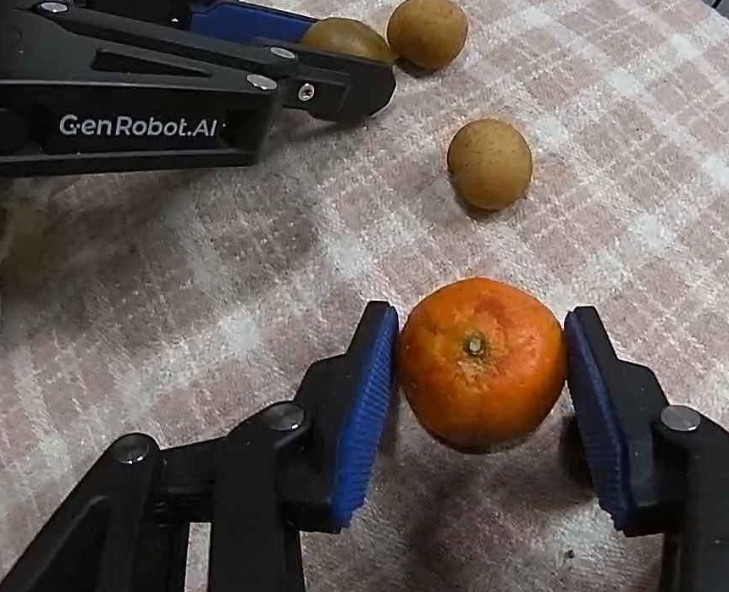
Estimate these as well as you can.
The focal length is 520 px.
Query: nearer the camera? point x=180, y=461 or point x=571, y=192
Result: point x=180, y=461
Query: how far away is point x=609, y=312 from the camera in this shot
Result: 134 millimeters
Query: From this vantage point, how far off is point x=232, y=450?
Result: 80 millimeters
